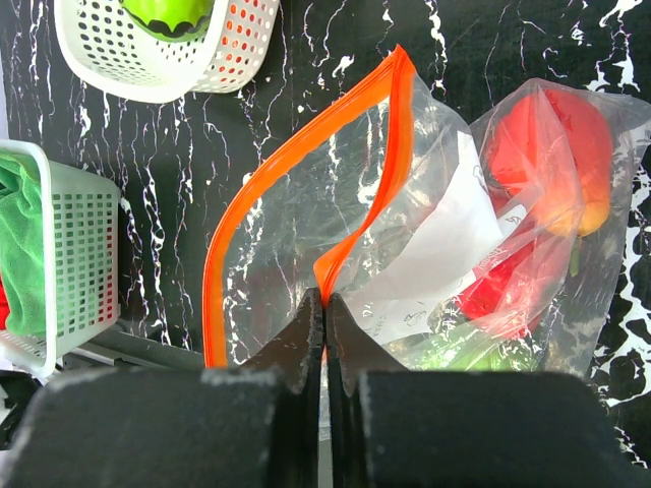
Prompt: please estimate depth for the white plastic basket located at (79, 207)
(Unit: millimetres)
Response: 449 millimeters

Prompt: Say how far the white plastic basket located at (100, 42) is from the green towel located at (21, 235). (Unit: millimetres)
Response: 231 millimeters

